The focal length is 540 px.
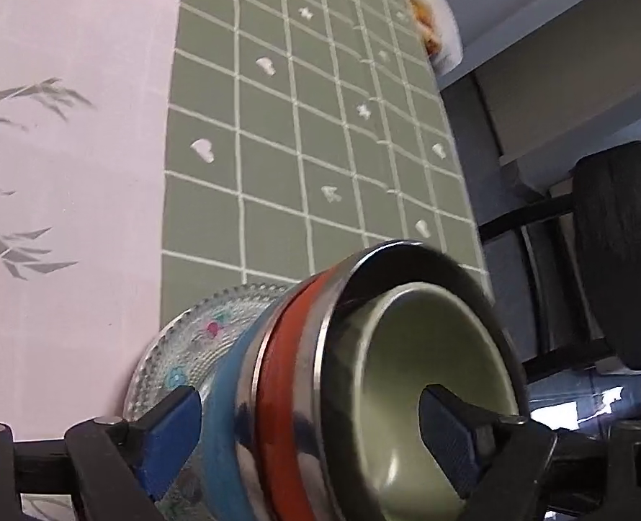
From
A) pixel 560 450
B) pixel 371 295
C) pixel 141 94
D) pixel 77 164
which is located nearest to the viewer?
pixel 560 450

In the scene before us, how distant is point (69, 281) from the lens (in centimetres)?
22.0

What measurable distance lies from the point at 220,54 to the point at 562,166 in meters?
2.596

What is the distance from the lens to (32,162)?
225 millimetres

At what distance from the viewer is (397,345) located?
7.29 inches

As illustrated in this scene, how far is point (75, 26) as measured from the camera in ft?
0.884

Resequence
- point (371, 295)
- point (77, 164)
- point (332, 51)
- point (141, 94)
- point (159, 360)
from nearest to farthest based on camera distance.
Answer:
point (371, 295), point (159, 360), point (77, 164), point (141, 94), point (332, 51)

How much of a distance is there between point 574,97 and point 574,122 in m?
0.140

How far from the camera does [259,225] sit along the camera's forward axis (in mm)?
312

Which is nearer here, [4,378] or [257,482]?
[257,482]

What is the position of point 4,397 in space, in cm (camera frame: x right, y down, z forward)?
(-12.5, 5.4, 18.2)

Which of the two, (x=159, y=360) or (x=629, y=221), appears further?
(x=629, y=221)

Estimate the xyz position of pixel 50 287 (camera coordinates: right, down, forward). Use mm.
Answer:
(-117, 11, 212)

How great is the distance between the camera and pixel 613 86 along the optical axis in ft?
7.249

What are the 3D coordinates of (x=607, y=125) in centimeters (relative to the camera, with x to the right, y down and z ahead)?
(138.5, -65.5, 227.4)

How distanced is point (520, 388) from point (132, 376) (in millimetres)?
167

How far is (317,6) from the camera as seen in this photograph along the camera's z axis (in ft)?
1.525

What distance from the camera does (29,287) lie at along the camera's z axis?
0.675 ft

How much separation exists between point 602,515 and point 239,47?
0.369 meters

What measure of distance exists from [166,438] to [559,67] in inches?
112.65

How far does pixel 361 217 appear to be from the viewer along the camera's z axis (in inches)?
15.01

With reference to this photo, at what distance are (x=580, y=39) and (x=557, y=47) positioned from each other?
13.8 centimetres

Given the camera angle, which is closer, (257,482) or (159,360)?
(257,482)
